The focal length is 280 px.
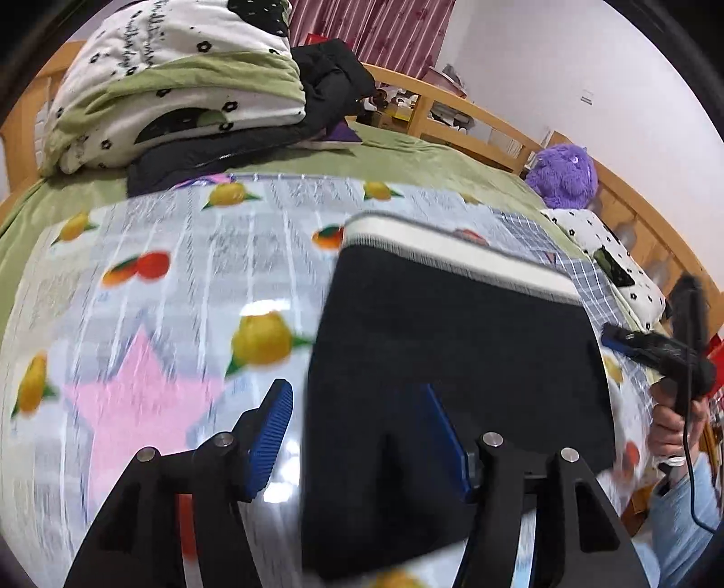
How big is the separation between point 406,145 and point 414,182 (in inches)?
12.36

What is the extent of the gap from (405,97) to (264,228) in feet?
5.967

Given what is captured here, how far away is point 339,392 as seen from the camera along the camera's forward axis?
6.73 inches

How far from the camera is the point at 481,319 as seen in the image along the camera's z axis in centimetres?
22.7

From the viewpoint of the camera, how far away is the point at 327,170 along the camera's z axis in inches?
19.29

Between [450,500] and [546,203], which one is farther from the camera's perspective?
[546,203]

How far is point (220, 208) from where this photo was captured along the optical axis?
310 millimetres

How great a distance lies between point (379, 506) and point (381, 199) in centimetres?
42.4

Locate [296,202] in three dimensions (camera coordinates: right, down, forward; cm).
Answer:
(-8.5, -15.4, 35.8)

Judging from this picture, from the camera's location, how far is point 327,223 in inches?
13.48

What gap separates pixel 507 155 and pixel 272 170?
122.7 cm

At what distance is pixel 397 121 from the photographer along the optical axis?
4.715 feet

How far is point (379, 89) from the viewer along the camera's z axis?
1421 mm

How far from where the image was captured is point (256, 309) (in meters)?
0.233

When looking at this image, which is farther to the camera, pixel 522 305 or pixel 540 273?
pixel 540 273

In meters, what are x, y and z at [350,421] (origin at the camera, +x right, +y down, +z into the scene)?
(-0.004, 0.065, 0.159)

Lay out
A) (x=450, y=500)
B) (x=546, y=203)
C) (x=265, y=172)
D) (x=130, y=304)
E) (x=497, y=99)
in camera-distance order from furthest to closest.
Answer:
(x=497, y=99), (x=546, y=203), (x=265, y=172), (x=130, y=304), (x=450, y=500)

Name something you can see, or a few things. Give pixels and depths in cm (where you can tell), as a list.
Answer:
- fruit-print cloth (181,280): 22.7 cm
- black pants (452,361): 19.9 cm
- purple plush toy (562,173): 91.6 cm
- wooden bed rail (474,118)
